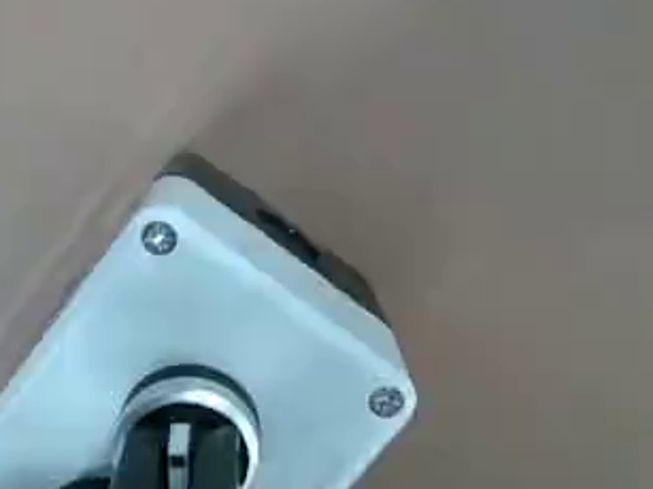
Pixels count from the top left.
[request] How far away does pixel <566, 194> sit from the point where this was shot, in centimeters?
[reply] 22.9 cm.
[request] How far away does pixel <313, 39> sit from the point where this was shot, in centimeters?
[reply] 21.2 cm.
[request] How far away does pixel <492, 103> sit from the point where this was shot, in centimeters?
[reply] 22.1 cm.
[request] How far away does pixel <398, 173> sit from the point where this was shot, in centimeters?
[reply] 22.4 cm.
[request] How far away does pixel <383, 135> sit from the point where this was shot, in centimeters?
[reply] 22.1 cm.
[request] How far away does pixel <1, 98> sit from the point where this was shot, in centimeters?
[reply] 20.9 cm.
